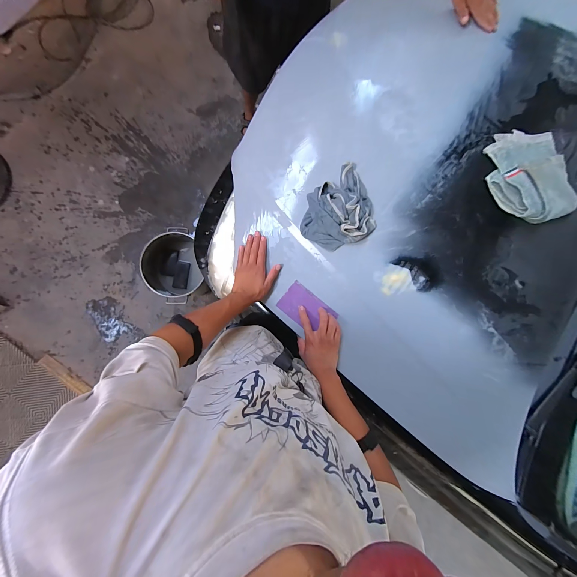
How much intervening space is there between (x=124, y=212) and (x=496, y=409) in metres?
1.841

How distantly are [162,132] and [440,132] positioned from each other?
1.505 m

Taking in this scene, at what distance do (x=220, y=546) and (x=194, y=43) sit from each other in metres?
2.195

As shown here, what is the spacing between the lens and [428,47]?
0.701 m

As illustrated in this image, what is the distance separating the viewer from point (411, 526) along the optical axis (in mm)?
371

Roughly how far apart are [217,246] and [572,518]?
1188mm

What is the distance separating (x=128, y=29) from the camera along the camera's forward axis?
149.3cm

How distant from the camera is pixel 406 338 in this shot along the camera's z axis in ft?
2.075

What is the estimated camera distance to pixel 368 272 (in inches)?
24.88

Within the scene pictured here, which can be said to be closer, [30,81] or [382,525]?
[382,525]

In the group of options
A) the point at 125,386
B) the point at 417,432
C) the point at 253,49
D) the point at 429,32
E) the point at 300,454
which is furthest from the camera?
the point at 253,49

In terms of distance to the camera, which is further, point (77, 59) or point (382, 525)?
point (77, 59)

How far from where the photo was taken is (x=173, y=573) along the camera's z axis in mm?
150

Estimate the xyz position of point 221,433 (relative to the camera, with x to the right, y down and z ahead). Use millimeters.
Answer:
(-63, 136, 241)

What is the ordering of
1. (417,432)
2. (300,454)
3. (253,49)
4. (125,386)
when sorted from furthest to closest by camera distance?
1. (253,49)
2. (417,432)
3. (300,454)
4. (125,386)

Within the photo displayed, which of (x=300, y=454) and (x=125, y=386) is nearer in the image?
(x=125, y=386)

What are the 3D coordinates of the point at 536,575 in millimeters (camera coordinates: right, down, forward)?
(643, 746, 666)

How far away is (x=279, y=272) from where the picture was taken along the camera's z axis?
654mm

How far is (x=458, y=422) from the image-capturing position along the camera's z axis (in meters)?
0.624

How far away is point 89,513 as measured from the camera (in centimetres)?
15.2

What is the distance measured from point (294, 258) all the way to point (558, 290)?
653 mm

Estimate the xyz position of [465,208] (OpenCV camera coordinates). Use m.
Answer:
(0.447, -0.202, 0.647)

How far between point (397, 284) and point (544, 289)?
0.349 metres
